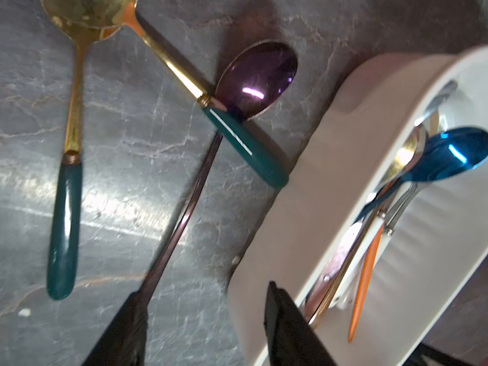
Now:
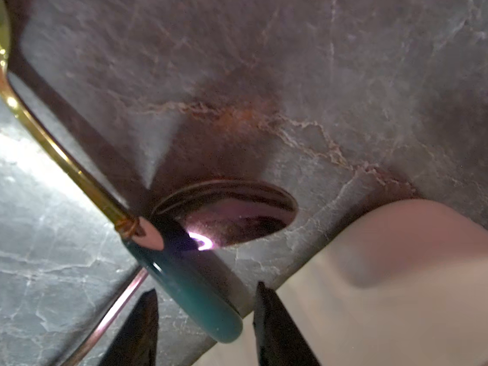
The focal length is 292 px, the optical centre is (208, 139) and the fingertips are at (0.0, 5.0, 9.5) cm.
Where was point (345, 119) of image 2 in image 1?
[315, 9]
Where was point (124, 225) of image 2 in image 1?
[203, 97]
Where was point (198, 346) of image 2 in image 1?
[262, 210]
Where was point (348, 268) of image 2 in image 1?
[343, 104]
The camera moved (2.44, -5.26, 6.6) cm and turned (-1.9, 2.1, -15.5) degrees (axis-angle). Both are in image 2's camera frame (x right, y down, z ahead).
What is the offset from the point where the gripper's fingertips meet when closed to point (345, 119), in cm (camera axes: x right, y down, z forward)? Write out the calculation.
In image 1: (315, 9)
Lens distortion: small, but non-square pixels can throw off triangulation
Estimated depth ≈ 10.9 cm
Right of the camera = (x − centre x) × depth ÷ focal length = (345 − 208) × 10.9 ÷ 292 = 5.1 cm
Down from the camera = (y − centre y) × depth ÷ focal length = (119 − 139) × 10.9 ÷ 292 = -0.7 cm
Offset = (right, down, depth) − fingertips = (5.1, -0.7, 10.9) − (0.0, 5.0, 9.5) = (5.1, -5.7, 1.4) cm
Between the fingers? no
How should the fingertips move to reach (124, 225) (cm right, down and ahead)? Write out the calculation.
In image 1: (203, 97)
Lens distortion: small
Corrected for the turn = (203, 97) rotated by (1.9, -2.1, 15.5) degrees = (205, 86)
Parallax in y = 86 − 225 = -139 px
Pixels from centre = 86 − 139 = -53 px
Depth = (focal length × move down − pixels from centre × move ahead) ÷ parallax = (292 × (-5.26) − (-53) × 6.6) ÷ (-139) = (-1535.92 − (-349.8)) ÷ (-139) = -1186.12 ÷ (-139) = 8.5 cm
Right of the camera = (x − centre x) × depth ÷ focal length = (124 − 208) × 8.5 ÷ 292 = -2.4 cm
Down from the camera = (y − centre y) × depth ÷ focal length = (225 − 139) × 8.5 ÷ 292 = 2.5 cm
Offset = (right, down, depth) − fingertips = (-2.4, 2.5, 8.5) − (0.0, 5.0, 9.5) = (-2.4, -2.5, -1.0) cm
Between the fingers? no
